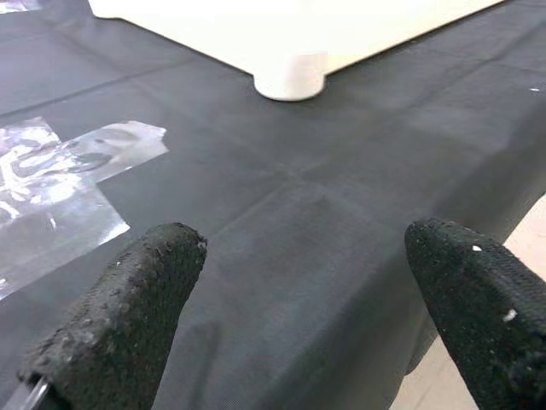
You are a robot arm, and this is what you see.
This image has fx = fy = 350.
The z-distance from the camera to the point at (394, 257) is 163 millimetres.
From where the picture was taken, the point at (192, 149) is about 226 millimetres away.
The point at (309, 202) sits 188 millimetres from the camera.
